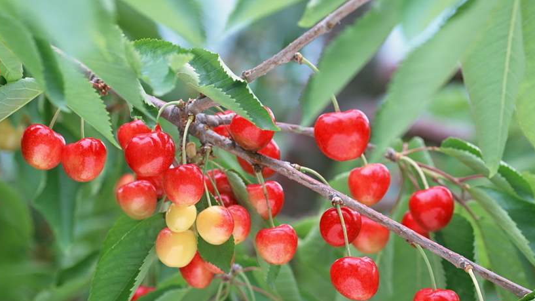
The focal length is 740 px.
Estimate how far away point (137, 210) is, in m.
0.302
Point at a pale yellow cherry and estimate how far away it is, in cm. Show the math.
Pixel: (175, 247)
Edge pixels: (156, 247), (197, 247)
Apparent size = 197 − 156 = 41 px
Actual size ≈ 1.6 cm
Distance from the camera = focal length × actual size ÷ apparent size = 740 × 1.6 ÷ 41 = 28.9 cm
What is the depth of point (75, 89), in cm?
23.9
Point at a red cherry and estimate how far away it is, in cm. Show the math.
Pixel: (342, 134)
Edge pixels: (314, 137), (369, 132)
Apparent size = √((369 − 314)² + (137 − 132)²) = 55 px
Actual size ≈ 2.1 cm
Distance from the camera = focal length × actual size ÷ apparent size = 740 × 2.1 ÷ 55 = 28.3 cm
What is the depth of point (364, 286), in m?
0.283
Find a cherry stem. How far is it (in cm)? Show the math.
Pixel: (265, 194)
Edge pixels: (258, 171), (274, 227)
Apparent size = √((274 − 258)² + (227 − 171)²) = 58 px
Actual size ≈ 2.3 cm
Distance from the camera = focal length × actual size ÷ apparent size = 740 × 2.3 ÷ 58 = 29.3 cm
